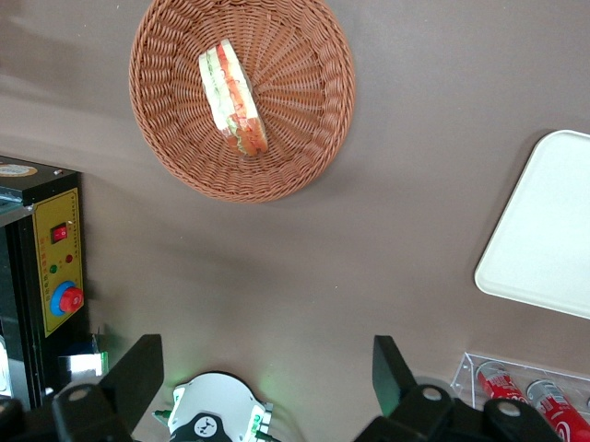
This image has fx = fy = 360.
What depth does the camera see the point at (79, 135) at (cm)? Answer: 55.9
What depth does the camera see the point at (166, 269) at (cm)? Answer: 63.5
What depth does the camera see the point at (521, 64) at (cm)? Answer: 46.5
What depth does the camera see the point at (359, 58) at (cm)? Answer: 48.1
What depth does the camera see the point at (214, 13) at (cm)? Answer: 46.8
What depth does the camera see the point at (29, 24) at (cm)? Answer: 50.7
